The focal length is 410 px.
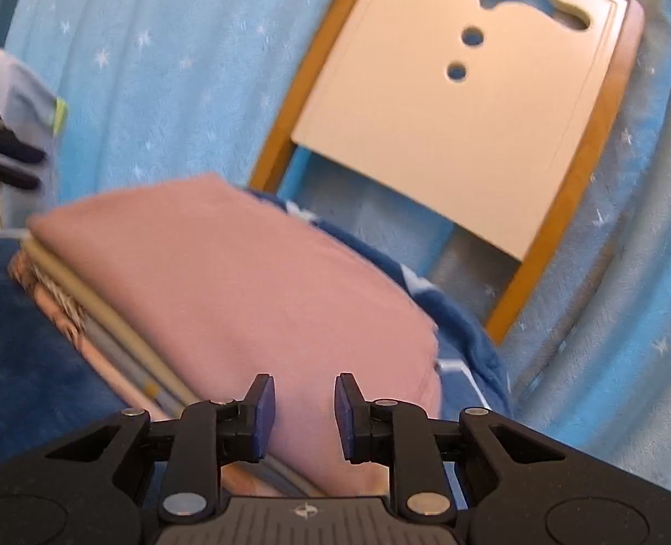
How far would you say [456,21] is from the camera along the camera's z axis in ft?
1.411

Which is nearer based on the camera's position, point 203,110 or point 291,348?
point 291,348

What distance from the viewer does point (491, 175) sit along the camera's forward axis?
0.437 m

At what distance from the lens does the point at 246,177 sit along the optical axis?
662mm

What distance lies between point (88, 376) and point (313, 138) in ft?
1.429

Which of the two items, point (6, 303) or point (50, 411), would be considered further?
point (6, 303)

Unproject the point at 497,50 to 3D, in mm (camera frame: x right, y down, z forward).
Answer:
(196, -266, 412)

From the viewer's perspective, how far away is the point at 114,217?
23.7cm

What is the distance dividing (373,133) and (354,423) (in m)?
0.457

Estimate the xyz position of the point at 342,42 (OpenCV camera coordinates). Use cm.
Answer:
(1.3, -31.9, 50.6)

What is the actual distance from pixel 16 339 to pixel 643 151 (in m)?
0.612

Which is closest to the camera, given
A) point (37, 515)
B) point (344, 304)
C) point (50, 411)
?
point (37, 515)

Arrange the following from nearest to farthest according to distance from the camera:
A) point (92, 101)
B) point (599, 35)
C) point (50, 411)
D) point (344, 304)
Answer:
point (50, 411) < point (344, 304) < point (599, 35) < point (92, 101)

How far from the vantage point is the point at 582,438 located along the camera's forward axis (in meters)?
0.409

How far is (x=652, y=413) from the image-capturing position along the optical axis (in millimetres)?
325

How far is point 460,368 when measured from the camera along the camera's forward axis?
0.361 m

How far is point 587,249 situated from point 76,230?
503 millimetres

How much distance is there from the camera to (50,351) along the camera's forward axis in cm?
18.4

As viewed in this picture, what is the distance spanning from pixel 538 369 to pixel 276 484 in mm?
414

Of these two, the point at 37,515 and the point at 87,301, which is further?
the point at 87,301

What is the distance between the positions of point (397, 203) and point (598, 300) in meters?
0.283

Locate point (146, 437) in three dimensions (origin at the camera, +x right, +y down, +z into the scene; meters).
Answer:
(-0.041, 0.036, 0.078)

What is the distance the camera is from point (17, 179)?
0.230m
